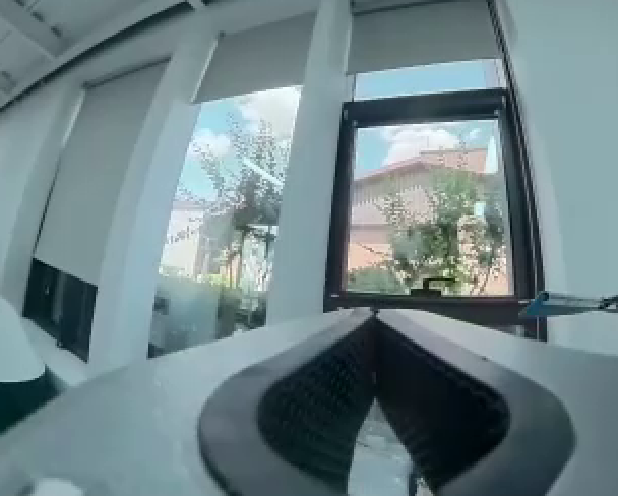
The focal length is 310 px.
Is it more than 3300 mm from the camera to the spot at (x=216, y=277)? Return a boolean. False
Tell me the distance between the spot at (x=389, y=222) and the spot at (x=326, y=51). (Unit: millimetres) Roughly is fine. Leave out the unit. 762
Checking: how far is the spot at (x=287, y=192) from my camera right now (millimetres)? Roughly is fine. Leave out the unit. 1029
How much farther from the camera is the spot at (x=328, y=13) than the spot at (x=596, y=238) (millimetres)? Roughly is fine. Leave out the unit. 481
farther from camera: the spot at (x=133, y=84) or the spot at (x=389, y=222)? spot at (x=133, y=84)
